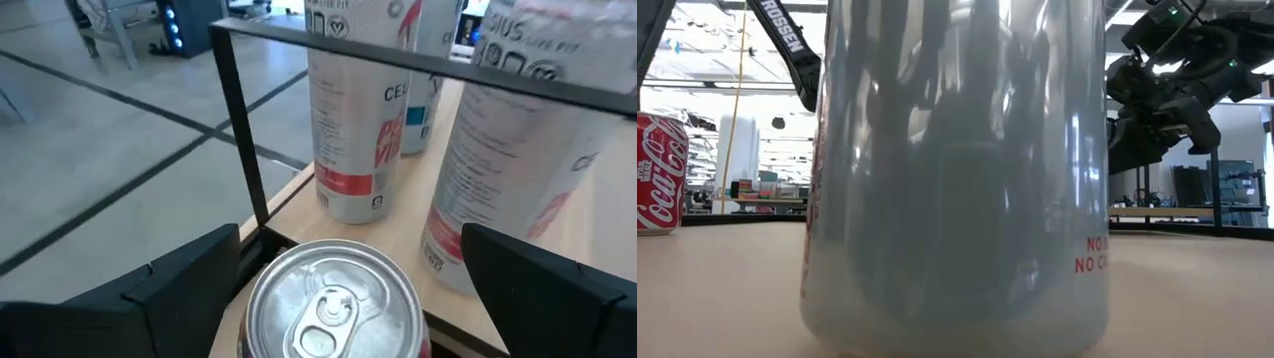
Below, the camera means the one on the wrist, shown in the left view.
Operator: Is the fingertip distance to the shelf cans seen at column 350, row 110 shorter than 20 centimetres? True or false?
Robot: True
